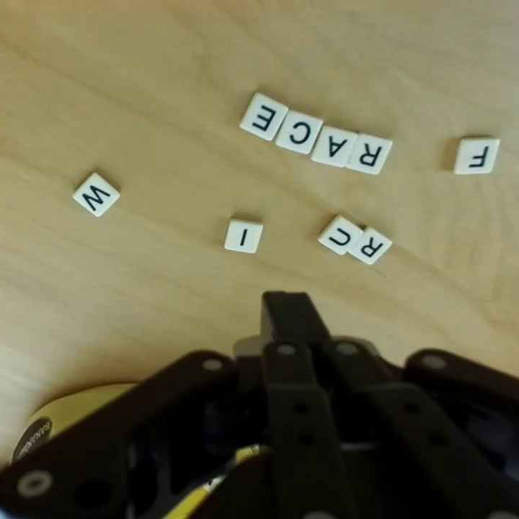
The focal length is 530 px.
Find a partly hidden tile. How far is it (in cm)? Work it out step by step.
Pixel: (371, 148)
Opposite edges: (363, 172), (375, 136)
Span in pixels = sqrt((375 - 363)**2 + (172 - 136)**2) = 38 px
Real span ~ 1.9 cm
Depth = focal length * real span / span in pixels = 530 * 1.9 / 38 = 26.5 cm
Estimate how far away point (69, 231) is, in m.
0.302
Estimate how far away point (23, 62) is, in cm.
25.3
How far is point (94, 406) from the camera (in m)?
0.349
